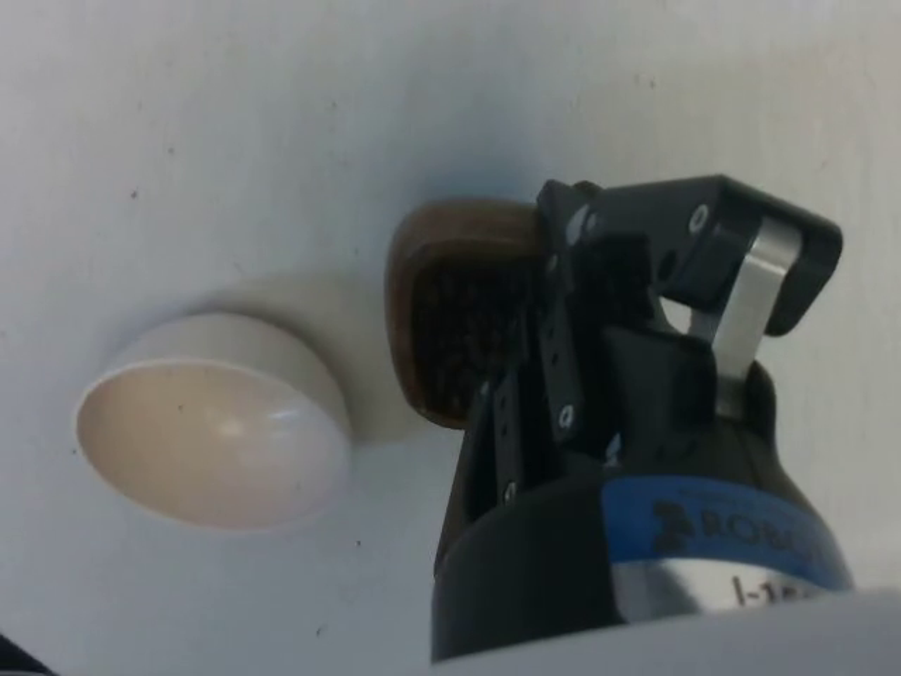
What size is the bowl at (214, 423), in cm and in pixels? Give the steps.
True size ≈ 11.3 cm
Opposite edges: (75, 421), (347, 421)
Apparent size = 347 - 75 = 272 px
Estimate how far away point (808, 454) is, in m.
0.435
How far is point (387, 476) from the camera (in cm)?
46.8
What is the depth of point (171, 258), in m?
0.366
